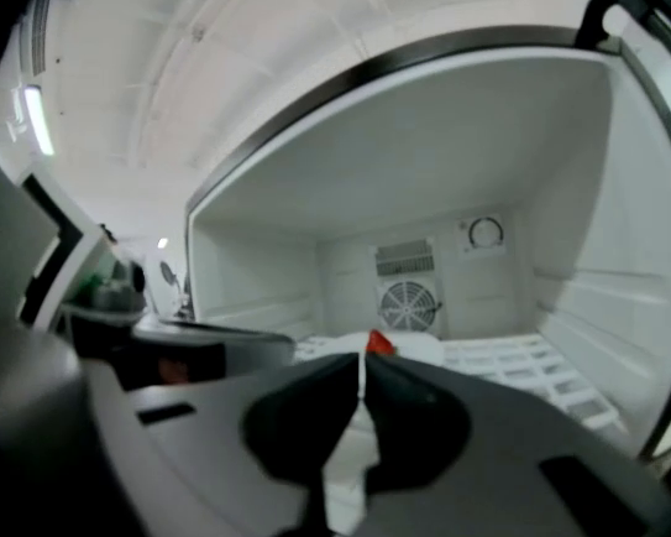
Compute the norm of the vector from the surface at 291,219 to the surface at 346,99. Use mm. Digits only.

169

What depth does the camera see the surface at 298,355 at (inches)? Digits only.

10.1

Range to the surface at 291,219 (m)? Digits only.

0.230

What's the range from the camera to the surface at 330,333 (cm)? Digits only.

34.9

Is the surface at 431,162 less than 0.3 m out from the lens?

yes

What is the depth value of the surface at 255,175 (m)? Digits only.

0.127

